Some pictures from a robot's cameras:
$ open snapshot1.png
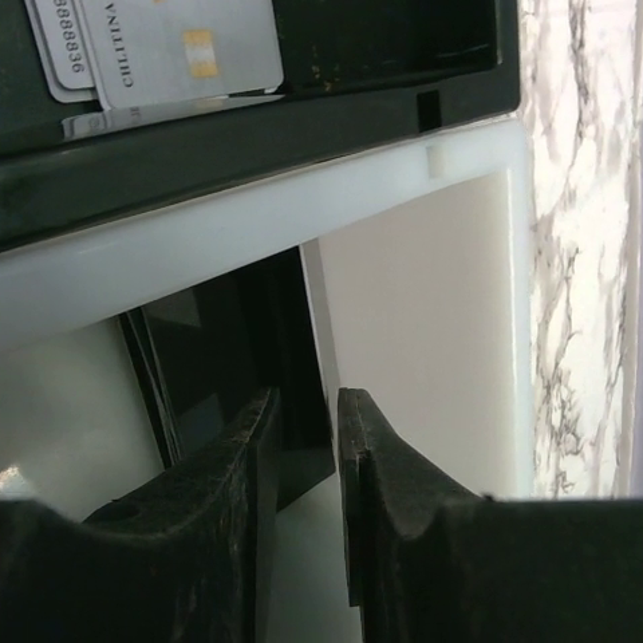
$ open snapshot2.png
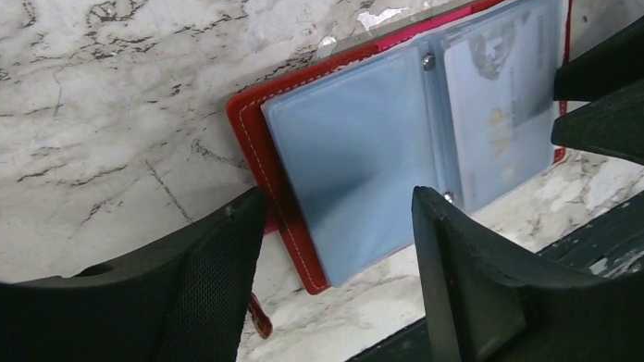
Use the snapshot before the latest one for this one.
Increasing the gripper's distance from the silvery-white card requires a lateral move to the right.
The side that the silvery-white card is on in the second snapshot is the right.
